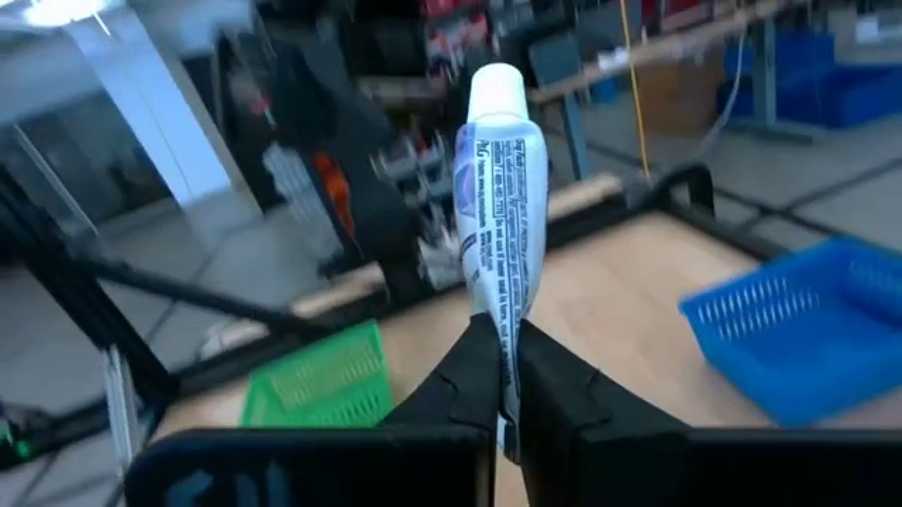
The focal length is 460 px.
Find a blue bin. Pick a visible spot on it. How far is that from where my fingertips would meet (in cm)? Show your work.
Where the fingertips would meet: pixel (498, 334), depth ≈ 10.9 cm
Blue bin: pixel (797, 326), depth ≈ 38.2 cm
Ahead = object depth − fingertip depth = 38.2 − 10.9 = 27.3 cm
Right of the fingertips ≈ 27.9 cm
Down from the fingertips ≈ 4.0 cm
Distance = √(ahead² + right² + down²) = √(27.3² + 27.9² + 4.0²) = 39.2 cm
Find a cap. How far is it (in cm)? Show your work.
Position in the image: (496, 85)
Edges: (471, 93), (524, 90)
Size in the image = √((524 − 471)² + (93 − 90)²) = 53 px
True size ≈ 1.4 cm
Distance = focal length × true size / size in the image = 460 × 1.4 / 53 = 12.2 cm
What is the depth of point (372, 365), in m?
0.516
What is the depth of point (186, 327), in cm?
283.9
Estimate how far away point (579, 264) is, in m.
0.588
